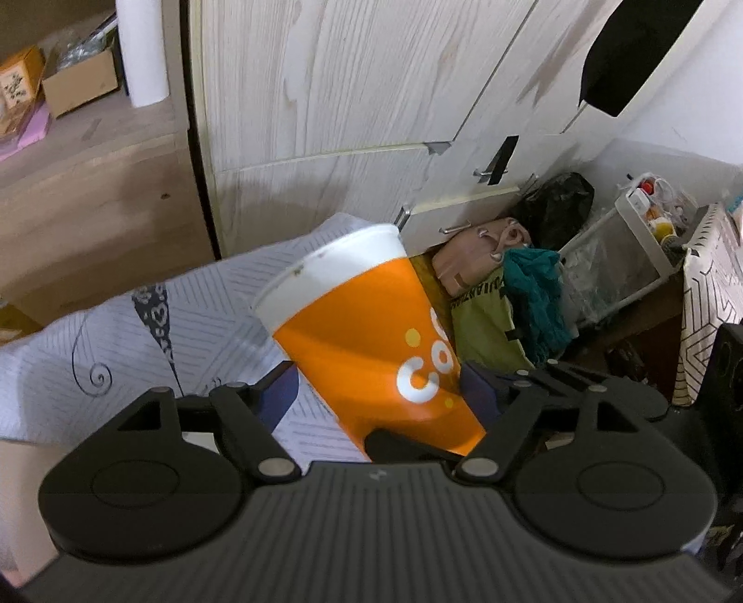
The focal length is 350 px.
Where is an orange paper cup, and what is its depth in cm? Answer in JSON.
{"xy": [349, 312], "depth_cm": 14.2}
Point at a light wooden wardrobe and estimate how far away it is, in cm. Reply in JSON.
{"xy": [367, 109], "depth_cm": 39.9}
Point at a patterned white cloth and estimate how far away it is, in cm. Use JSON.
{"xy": [189, 333], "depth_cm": 18.6}
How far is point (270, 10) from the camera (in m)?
0.223
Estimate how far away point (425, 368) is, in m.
0.145
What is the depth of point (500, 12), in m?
0.302
